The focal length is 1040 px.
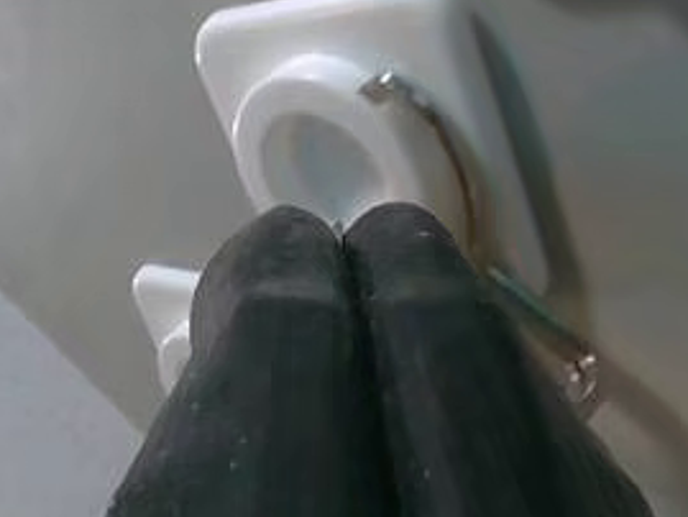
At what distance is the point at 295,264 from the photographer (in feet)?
0.290

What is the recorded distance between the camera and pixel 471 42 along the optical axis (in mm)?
102

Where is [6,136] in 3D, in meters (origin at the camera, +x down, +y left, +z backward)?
(-0.022, 0.062, -0.184)

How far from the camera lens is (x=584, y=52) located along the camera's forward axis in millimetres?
94

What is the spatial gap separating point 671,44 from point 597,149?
1.4 centimetres

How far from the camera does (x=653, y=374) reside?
0.110 meters

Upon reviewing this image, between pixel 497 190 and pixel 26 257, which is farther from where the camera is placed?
pixel 26 257

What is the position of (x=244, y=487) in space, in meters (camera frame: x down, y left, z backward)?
(0.013, 0.006, -0.061)

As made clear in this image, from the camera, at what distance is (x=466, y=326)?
7.7 cm

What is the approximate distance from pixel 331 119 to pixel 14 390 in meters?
0.174

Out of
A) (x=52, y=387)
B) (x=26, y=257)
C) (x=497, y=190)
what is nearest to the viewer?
(x=497, y=190)

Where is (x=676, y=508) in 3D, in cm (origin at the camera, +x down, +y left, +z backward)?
(2.7, -3.6, -11.8)

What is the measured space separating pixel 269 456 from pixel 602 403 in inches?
2.52

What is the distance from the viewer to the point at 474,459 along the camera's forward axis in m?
0.064

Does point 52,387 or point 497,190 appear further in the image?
point 52,387

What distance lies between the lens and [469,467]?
2.51 inches

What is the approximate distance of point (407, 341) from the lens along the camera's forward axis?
0.076 metres

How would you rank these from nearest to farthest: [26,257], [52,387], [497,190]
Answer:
1. [497,190]
2. [26,257]
3. [52,387]

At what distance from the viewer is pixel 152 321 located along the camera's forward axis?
16.8 cm

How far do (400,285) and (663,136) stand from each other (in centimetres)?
2.8

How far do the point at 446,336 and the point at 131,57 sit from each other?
84 millimetres
